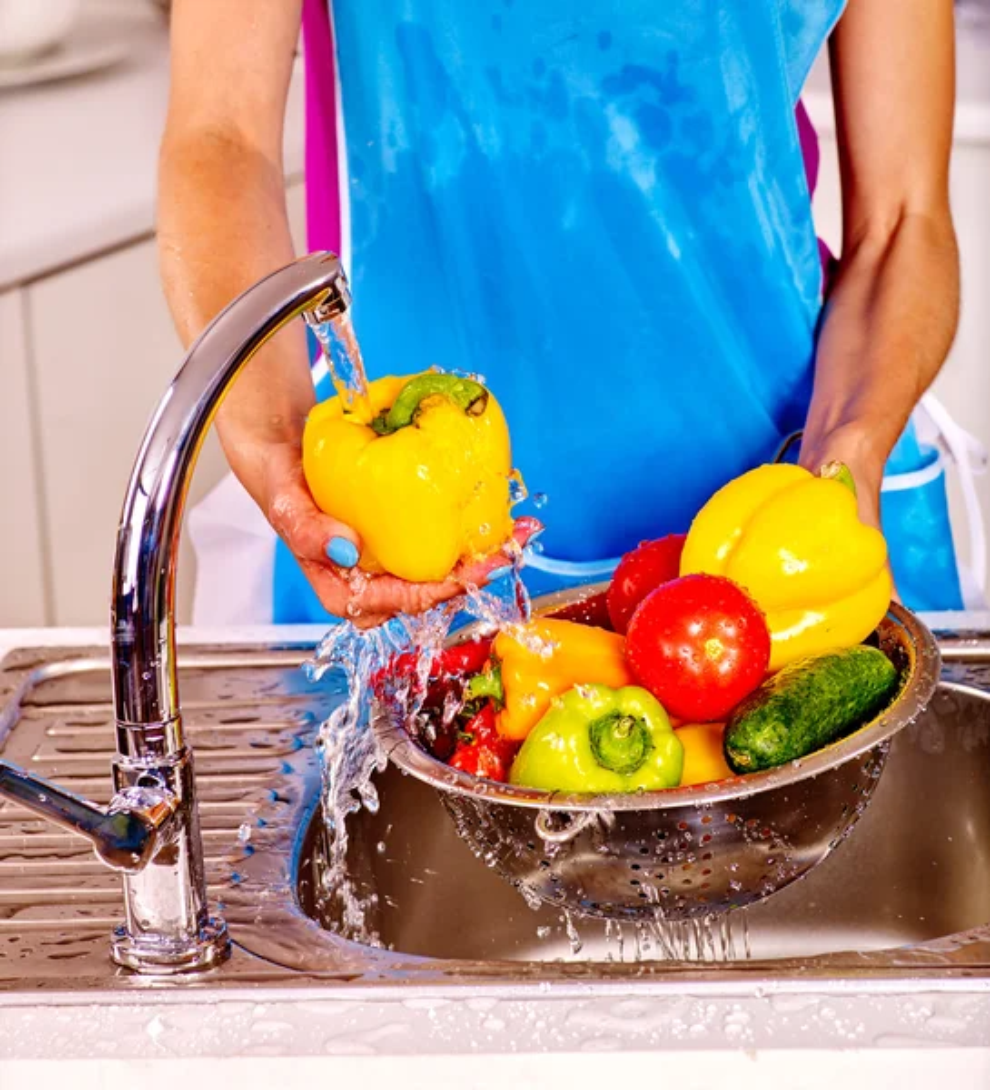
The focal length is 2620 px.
### Planning a pinch grasp on the red tomato at <698, 647>: how wide is it, in m?
0.07 m.

### Planning a pinch grasp on the green cucumber: how wide is it, in m?
0.04 m.

### Planning a pinch grasp on the second yellow bell pepper at <415, 473>: how wide is it, in m?
0.10 m.

